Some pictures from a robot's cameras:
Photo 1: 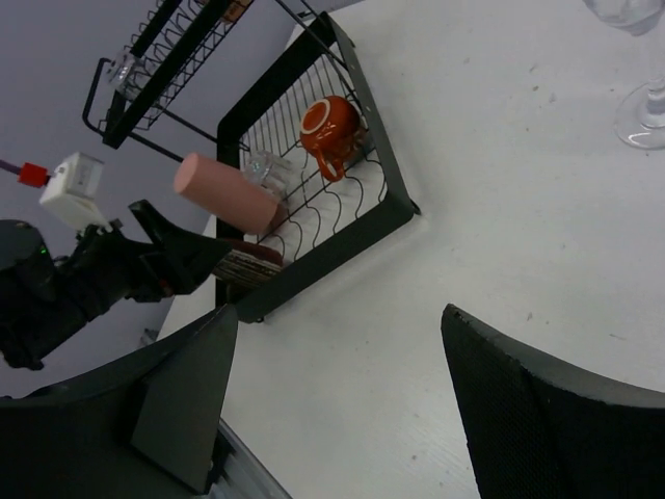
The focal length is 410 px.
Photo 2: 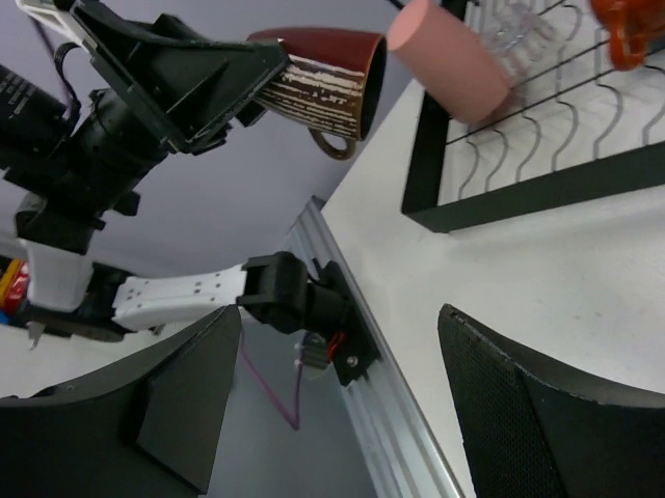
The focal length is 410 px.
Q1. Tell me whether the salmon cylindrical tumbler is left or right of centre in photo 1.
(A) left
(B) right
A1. A

